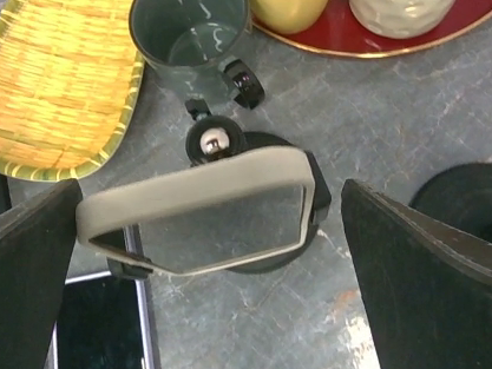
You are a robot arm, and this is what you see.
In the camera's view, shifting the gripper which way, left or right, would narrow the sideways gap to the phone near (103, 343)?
left

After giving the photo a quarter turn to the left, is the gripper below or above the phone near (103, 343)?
above

